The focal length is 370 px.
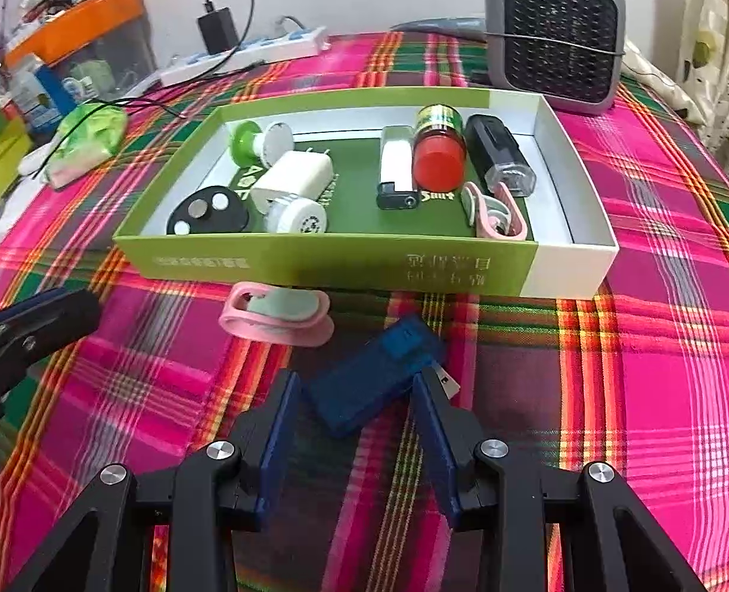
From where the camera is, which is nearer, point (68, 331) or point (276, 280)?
point (68, 331)

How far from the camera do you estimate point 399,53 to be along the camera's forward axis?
0.361 m

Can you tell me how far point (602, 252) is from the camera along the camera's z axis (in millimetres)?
120

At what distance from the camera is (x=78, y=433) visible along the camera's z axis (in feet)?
0.435

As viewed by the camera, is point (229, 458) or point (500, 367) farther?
point (500, 367)

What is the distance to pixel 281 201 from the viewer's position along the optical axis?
163 millimetres

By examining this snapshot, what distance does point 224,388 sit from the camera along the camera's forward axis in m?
0.144

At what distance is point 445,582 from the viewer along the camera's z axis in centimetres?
9.1

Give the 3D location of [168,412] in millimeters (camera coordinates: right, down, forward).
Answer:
(-85, 51, 138)

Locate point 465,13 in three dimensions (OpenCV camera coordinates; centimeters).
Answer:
(17.9, -48.1, 47.2)

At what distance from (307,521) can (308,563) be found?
0.053 ft

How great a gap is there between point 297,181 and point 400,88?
0.103m

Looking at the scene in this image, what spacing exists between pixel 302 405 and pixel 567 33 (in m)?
0.303

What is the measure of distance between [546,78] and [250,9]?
22.06 inches

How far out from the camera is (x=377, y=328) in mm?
153

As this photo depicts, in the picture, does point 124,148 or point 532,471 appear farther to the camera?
point 124,148

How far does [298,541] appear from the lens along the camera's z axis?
0.345ft

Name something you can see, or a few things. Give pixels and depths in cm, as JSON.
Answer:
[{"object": "translucent blue plastic USB stick", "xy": [376, 379], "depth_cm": 12.5}]
